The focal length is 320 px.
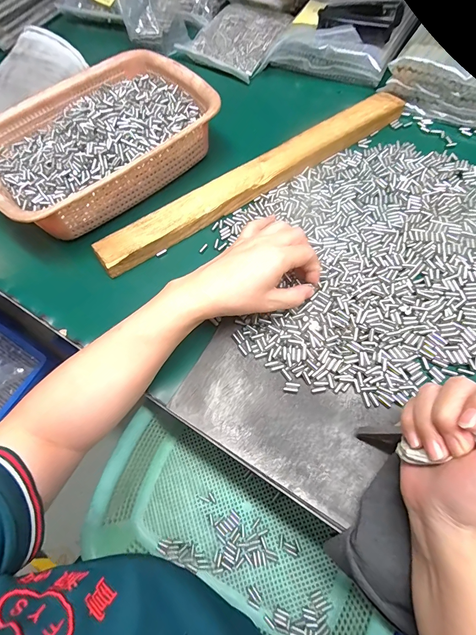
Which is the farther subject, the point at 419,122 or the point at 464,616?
the point at 419,122

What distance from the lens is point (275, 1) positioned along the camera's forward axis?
54.1cm

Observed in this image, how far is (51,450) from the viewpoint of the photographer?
27.0 centimetres

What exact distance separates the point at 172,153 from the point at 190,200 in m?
0.061

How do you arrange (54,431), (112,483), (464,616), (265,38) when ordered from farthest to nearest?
(265,38) > (112,483) > (54,431) > (464,616)

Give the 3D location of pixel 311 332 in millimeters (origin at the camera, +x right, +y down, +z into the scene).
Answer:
(69, 14, 305)

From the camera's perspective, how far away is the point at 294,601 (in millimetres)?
346

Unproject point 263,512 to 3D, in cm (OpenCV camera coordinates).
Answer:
(3.0, 23.1, 38.7)

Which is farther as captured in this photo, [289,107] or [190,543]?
[289,107]

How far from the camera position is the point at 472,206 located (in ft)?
1.198

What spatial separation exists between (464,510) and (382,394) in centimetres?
11.1

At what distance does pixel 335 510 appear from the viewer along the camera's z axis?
0.843 feet

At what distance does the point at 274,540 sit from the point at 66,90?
62.7cm

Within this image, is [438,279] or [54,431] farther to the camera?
[438,279]

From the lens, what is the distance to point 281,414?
0.962ft

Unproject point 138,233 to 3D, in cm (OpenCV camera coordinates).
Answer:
(-11.3, -9.6, 36.9)

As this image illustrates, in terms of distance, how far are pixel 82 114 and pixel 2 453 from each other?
15.28 inches

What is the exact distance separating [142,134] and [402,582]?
1.632ft

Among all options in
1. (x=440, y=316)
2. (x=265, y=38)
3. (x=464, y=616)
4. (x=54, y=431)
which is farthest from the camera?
(x=265, y=38)

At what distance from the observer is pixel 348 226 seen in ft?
1.222

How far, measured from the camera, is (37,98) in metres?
0.421

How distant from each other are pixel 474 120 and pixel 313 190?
0.229 metres

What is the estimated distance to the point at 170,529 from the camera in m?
0.386
